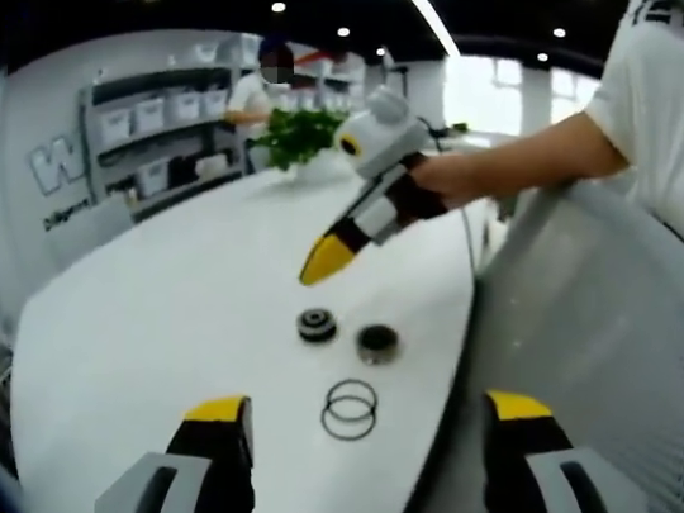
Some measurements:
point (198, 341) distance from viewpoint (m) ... 0.29
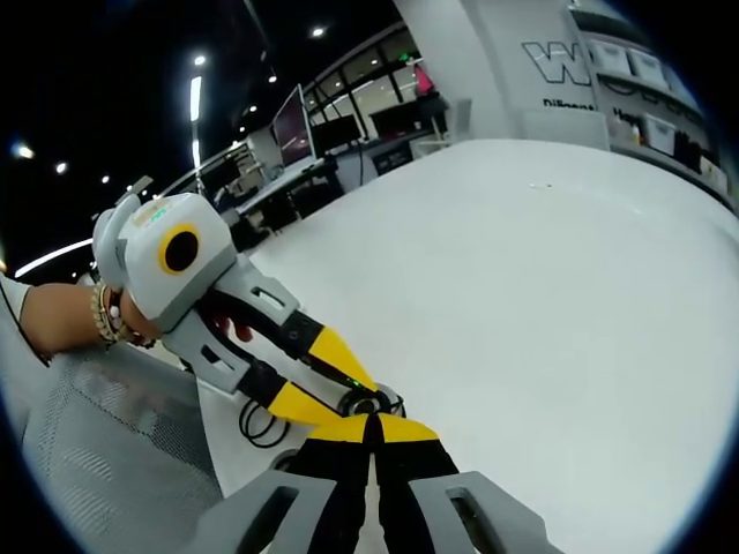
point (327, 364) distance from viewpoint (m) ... 0.14
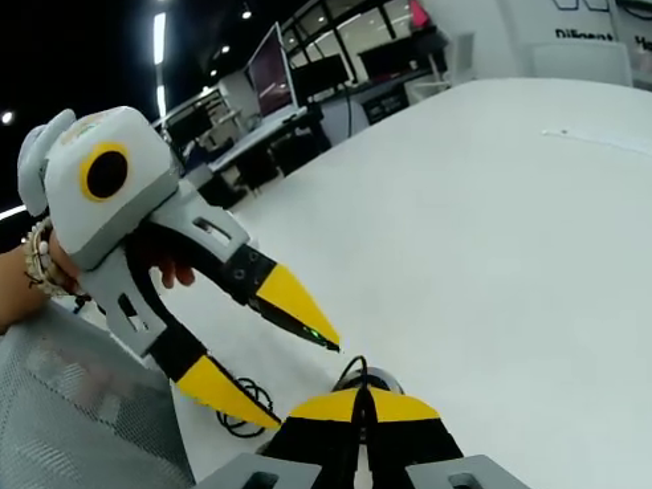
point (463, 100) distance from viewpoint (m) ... 0.59
